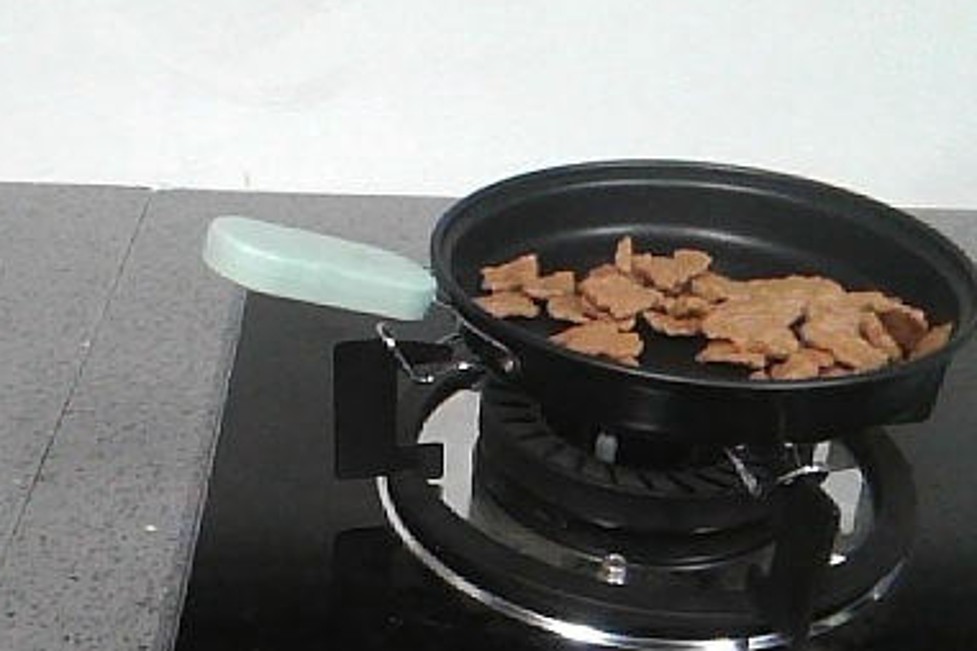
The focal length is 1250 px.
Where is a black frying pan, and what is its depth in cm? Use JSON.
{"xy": [760, 224], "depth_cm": 45.2}
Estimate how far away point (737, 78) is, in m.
0.630
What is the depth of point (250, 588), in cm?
38.7
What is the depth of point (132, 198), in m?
0.647
